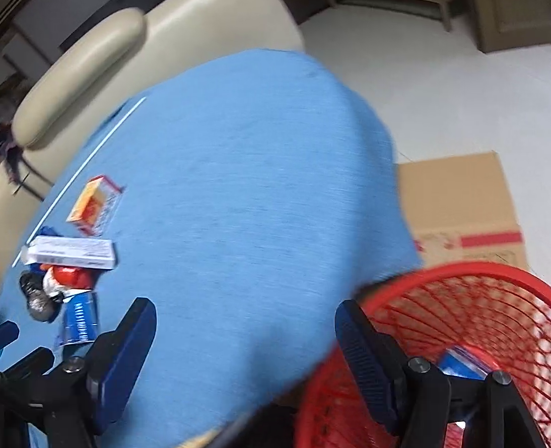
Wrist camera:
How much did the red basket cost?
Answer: The photo doesn't show what the basket cost, so I can't tell.
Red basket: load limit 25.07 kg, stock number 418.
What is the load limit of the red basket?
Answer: The red basket's load limit is 25.07 kg.
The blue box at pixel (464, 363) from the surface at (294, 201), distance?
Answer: 23.8 centimetres
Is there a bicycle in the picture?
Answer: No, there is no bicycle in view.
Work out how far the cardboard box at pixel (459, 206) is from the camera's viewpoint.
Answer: 37.2 centimetres
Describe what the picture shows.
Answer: A blue-covered surface has a few small items gathered at its left side, with a red basket at the lower right, a brown piece of cardboard on the pale floor, and black gripper parts at the bottom edge.
